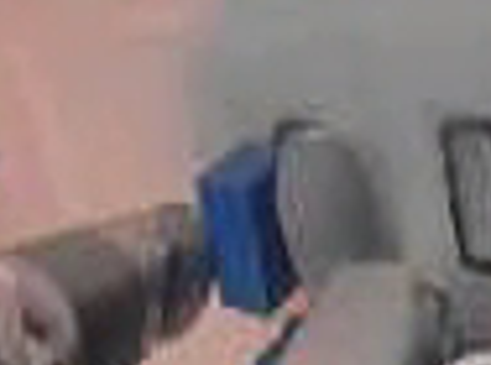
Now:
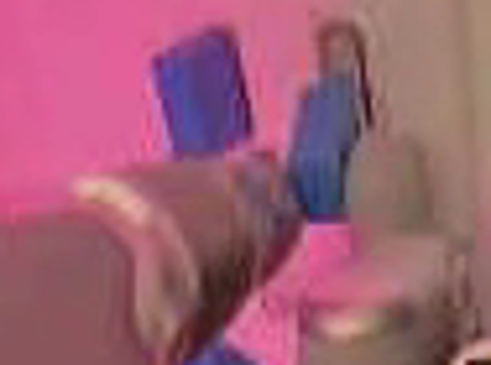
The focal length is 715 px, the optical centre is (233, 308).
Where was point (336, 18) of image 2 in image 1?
[467, 112]
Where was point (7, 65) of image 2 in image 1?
[20, 167]
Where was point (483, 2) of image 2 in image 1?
out of view
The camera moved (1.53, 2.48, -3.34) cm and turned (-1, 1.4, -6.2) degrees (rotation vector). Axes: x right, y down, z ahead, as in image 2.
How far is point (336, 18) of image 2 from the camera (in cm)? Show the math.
In image 1: (467, 112)
Lens distortion: too large to triangulate
Estimated depth: about 14.1 cm
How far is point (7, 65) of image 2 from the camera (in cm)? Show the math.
In image 1: (20, 167)
Lens distortion: too large to triangulate
Estimated depth: about 25.8 cm
